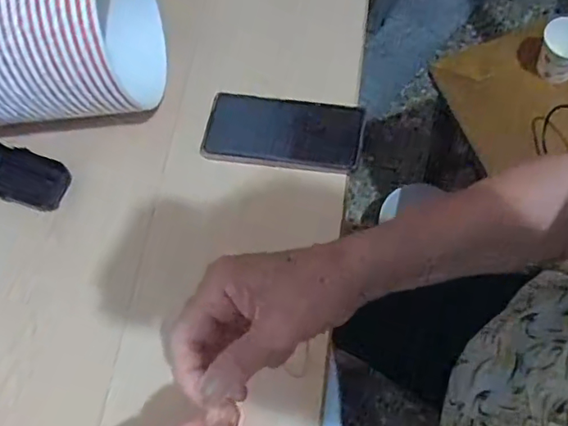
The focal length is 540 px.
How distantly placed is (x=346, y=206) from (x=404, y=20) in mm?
883

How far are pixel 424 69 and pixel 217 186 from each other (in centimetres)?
94.4

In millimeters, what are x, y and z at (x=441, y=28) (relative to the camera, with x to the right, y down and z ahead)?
(399, -467, 1337)

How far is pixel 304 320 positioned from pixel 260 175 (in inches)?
10.54

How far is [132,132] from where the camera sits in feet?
1.956

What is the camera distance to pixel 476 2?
138.1cm

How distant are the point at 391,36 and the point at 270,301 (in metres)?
1.112

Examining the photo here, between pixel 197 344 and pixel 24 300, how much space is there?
32.2 centimetres

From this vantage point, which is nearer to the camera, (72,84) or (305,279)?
(305,279)

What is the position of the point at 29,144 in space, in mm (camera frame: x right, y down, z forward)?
(-267, -72, 609)

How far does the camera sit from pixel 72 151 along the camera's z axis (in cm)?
60.4

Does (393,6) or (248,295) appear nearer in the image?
(248,295)

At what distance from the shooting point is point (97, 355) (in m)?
0.589

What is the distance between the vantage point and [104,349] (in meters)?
0.591

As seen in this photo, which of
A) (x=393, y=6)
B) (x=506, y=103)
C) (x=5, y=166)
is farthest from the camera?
(x=393, y=6)

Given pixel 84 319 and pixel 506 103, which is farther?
pixel 506 103

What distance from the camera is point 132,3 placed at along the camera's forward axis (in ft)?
1.924

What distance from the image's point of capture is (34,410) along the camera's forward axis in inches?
21.96

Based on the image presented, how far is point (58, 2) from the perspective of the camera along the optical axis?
1.822 ft

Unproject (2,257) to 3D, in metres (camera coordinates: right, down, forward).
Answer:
(-0.282, 0.046, 0.587)

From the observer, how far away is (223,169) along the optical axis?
0.578m

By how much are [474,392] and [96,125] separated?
0.463m

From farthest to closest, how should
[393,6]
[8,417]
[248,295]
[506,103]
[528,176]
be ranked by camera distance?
1. [393,6]
2. [506,103]
3. [8,417]
4. [528,176]
5. [248,295]
